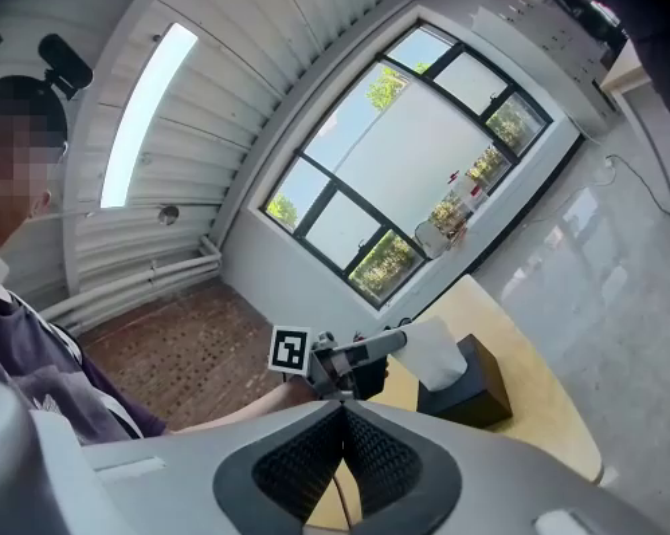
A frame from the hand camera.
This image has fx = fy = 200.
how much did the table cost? can't tell from a photo
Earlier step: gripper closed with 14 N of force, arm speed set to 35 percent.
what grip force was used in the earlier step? 14 N
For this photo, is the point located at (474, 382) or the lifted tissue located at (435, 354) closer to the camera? The point located at (474, 382)
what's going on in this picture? A tilted wide-angle view shows a gripper holding a white tissue at a dark box on a light wood table, with a person at the left and a large window behind.
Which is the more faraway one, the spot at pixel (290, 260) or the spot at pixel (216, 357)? The spot at pixel (290, 260)
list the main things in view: table, tissue box, tissue, gripper, marker tag, person, window, ceiling light
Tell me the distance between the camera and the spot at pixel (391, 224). 2.37m
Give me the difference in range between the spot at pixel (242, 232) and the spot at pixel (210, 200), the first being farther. 0.37m
